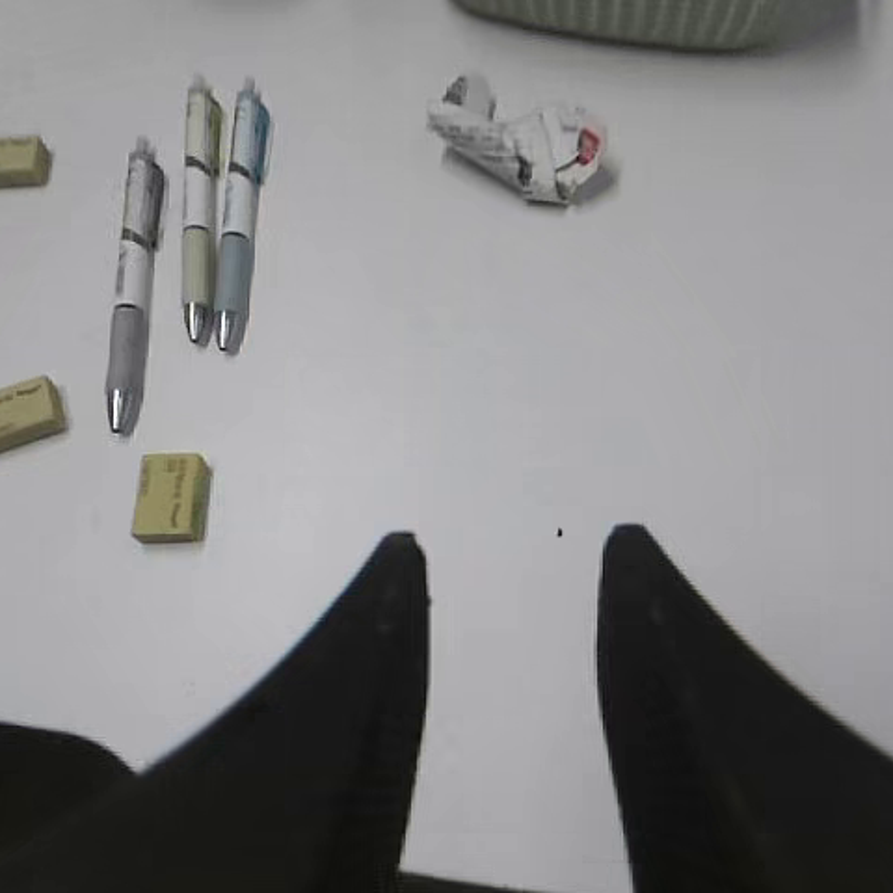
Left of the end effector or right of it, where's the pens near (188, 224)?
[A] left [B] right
A
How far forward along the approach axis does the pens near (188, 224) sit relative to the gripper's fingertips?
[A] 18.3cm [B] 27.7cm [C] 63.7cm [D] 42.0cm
B
